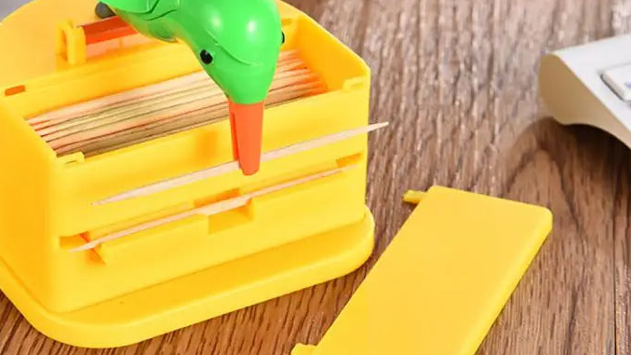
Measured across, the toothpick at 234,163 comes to 0.2 centimeters.
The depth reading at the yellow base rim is 47.0 centimeters.
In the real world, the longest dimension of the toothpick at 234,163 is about 6.6 centimeters.
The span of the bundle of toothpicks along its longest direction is 6.2 centimeters.
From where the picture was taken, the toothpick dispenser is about 46.1 centimeters away.
